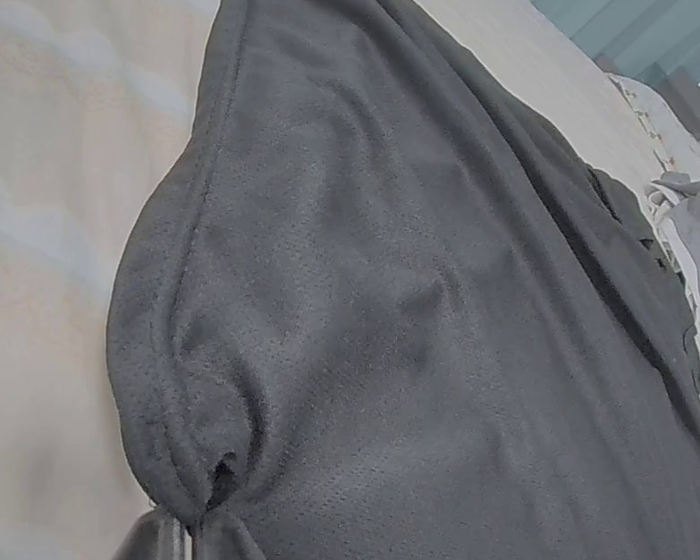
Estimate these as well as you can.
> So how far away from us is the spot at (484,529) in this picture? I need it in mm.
The depth is 162 mm.
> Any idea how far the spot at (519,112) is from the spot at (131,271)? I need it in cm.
Somewhere around 34.1 cm.
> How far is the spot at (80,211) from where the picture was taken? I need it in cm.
Around 11.1 cm.
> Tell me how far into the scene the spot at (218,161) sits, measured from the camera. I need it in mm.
The camera is 145 mm from the spot at (218,161).
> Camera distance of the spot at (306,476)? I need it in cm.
The depth is 12.1 cm.
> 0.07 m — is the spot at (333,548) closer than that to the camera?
No
